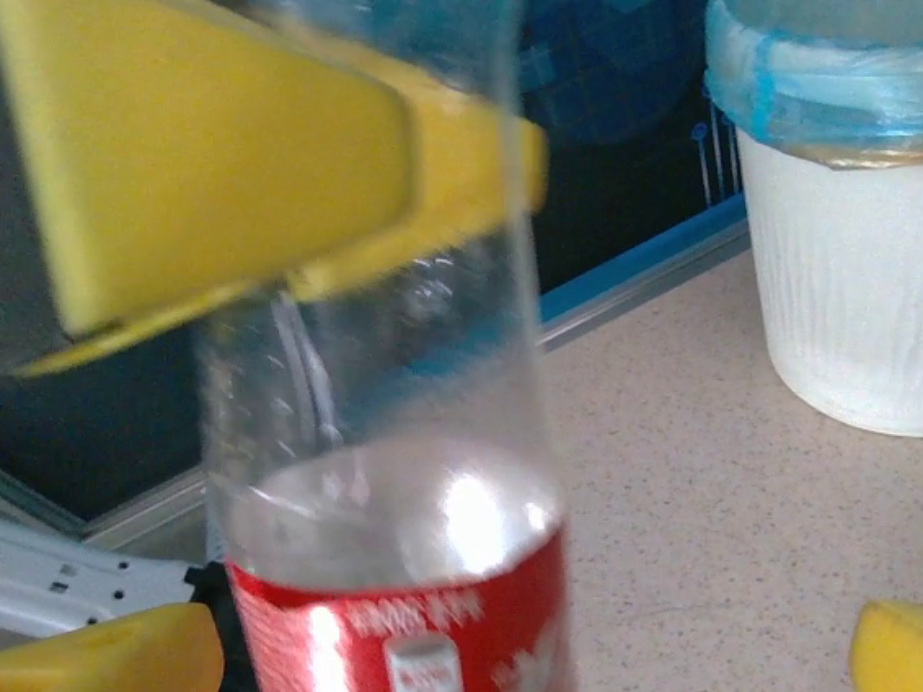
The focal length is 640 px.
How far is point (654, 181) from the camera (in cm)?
69.9
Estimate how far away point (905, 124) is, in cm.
29.0
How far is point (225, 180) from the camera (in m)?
0.064
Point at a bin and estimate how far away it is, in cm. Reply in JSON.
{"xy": [886, 115], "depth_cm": 29.2}
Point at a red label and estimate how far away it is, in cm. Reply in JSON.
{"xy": [436, 684], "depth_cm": 9.8}
